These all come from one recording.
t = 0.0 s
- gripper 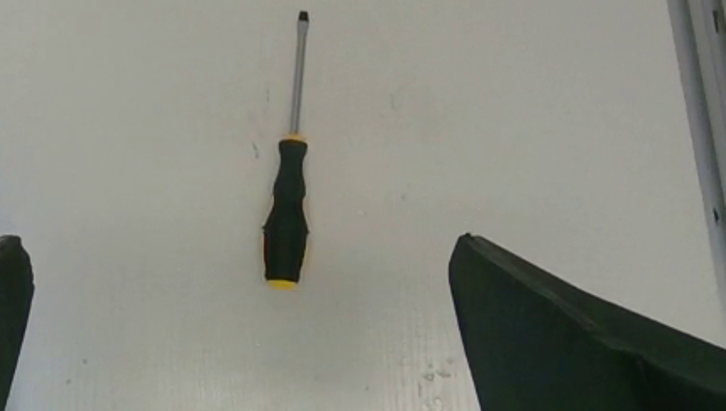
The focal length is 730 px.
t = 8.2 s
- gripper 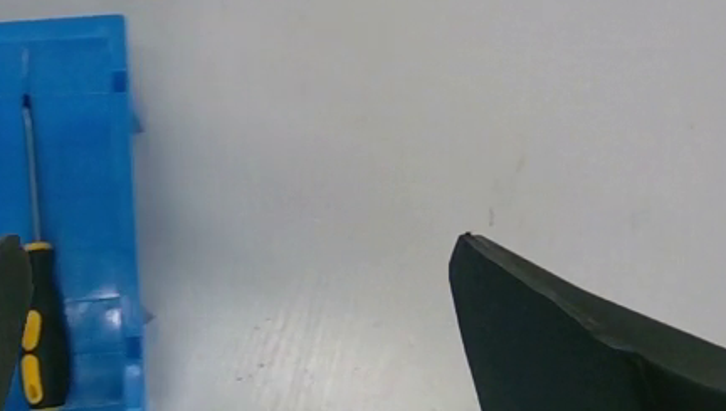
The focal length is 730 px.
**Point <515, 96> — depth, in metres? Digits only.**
0.523

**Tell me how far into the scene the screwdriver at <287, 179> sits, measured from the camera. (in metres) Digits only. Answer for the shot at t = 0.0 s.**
0.480

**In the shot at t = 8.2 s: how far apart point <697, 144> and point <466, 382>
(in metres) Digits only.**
0.236

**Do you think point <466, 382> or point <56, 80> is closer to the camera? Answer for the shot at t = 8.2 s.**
point <56, 80>

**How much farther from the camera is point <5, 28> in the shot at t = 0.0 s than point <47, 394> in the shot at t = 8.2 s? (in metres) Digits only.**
0.096

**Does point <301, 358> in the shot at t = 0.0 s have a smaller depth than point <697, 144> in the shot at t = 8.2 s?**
Yes

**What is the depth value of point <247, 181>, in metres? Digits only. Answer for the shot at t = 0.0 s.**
0.497

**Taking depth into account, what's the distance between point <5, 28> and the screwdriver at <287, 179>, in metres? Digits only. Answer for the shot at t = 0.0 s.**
0.249

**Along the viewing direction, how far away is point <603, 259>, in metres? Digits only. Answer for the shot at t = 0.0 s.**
0.502

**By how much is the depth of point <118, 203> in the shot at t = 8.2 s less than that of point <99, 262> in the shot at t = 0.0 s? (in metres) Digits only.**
0.128

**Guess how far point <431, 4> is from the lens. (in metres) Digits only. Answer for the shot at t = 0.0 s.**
0.529

